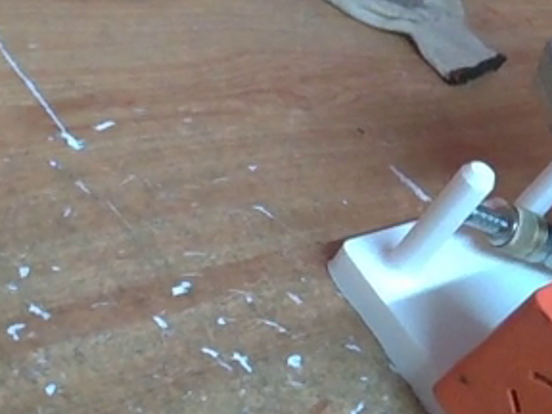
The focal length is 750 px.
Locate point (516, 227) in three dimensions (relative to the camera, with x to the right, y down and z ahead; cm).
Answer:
(10.5, 0.9, 32.8)

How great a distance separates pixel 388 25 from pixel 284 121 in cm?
14.8

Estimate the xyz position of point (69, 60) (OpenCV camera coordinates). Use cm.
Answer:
(-9.3, -6.6, 33.6)

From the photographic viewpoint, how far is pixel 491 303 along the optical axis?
321 mm

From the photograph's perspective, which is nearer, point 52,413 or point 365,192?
point 52,413

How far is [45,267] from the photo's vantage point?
10.14 inches

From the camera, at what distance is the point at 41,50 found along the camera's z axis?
1.088 ft

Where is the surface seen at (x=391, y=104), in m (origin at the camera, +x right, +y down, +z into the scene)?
(0.066, -0.059, 0.430)

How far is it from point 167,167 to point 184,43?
0.310ft

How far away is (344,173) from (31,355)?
0.603ft

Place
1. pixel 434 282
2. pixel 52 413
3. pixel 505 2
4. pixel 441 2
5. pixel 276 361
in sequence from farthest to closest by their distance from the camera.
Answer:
pixel 505 2 → pixel 441 2 → pixel 434 282 → pixel 276 361 → pixel 52 413

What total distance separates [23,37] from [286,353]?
18.3 cm

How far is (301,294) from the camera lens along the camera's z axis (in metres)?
0.30

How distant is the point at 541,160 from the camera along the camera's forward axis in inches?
18.19

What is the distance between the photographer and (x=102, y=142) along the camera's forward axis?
311mm

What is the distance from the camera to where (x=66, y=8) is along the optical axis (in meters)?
0.36

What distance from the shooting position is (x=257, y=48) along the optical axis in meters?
0.41

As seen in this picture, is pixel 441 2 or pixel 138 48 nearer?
pixel 138 48

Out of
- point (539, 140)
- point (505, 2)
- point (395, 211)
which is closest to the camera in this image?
point (395, 211)

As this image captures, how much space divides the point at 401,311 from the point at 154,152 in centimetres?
12.2

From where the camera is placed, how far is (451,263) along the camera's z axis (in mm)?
327

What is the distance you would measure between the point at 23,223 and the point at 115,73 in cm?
10.4

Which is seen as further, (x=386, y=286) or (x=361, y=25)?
(x=361, y=25)
